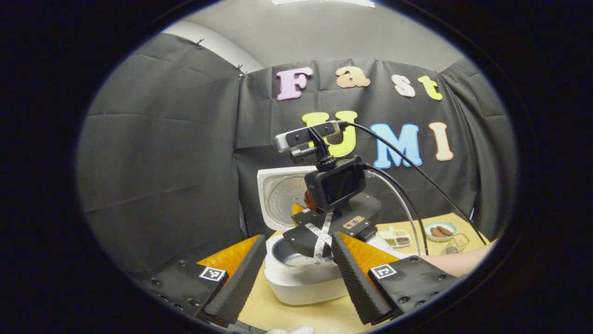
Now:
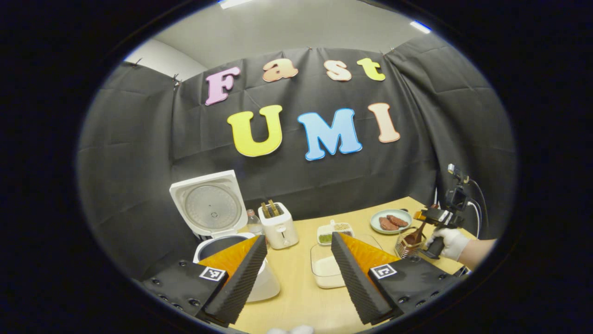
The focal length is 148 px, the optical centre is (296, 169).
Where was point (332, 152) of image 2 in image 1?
[397, 164]
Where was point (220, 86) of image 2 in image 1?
[293, 83]
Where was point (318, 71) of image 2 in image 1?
[386, 84]
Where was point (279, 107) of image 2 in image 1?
[354, 114]
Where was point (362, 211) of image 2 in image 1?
[416, 222]
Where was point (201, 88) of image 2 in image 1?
[271, 82]
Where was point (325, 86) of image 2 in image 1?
[393, 100]
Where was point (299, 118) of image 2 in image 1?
[372, 128]
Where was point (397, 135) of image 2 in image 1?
[451, 155]
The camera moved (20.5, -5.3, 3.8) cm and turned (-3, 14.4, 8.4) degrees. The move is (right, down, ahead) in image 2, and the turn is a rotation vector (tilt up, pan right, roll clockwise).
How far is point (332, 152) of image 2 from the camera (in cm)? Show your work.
Match in image 1: (397, 164)
Lens distortion: too large to triangulate
Depth by eye ≈ 90.6 cm
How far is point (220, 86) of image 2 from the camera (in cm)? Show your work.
Match in image 1: (293, 83)
Lens distortion: too large to triangulate
Depth by eye ≈ 83.4 cm
